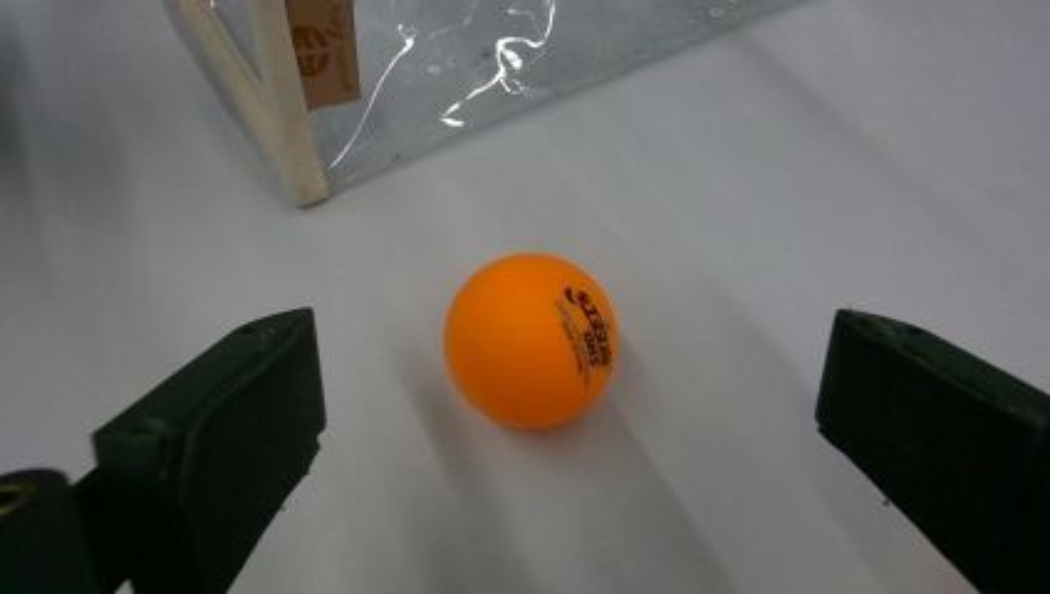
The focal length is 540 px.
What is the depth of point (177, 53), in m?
0.20
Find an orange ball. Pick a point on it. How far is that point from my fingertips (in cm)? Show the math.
Where the fingertips would meet: at (566, 327), depth ≈ 11.2 cm
Orange ball: at (531, 342), depth ≈ 10.8 cm
Ahead = object depth − fingertip depth = 10.8 − 11.2 = -0.4 cm
Right of the fingertips ≈ -0.7 cm
Down from the fingertips ≈ 0.3 cm
Distance = √(ahead² + right² + down²) = √((-0.4)² + (-0.7)² + 0.3²) = 0.9 cm
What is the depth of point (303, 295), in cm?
15.2
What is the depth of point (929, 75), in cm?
21.1
